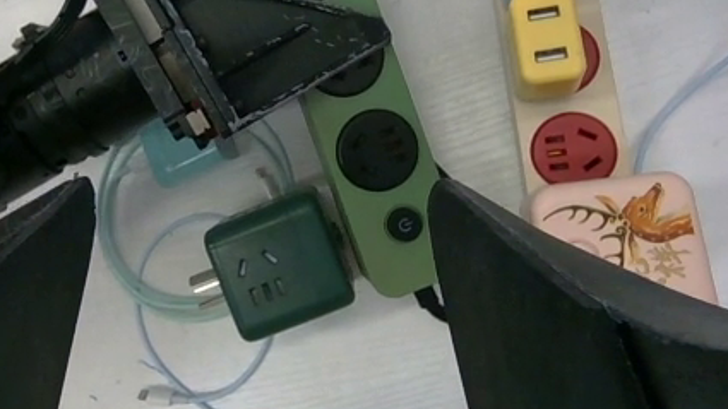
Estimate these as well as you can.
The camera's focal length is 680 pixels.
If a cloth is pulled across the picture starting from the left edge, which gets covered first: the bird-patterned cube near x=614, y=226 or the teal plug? The teal plug.
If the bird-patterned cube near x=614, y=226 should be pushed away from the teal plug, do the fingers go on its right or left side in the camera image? Left.
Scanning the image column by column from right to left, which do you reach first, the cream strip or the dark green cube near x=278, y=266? The cream strip.
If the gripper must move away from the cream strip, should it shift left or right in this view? Left.
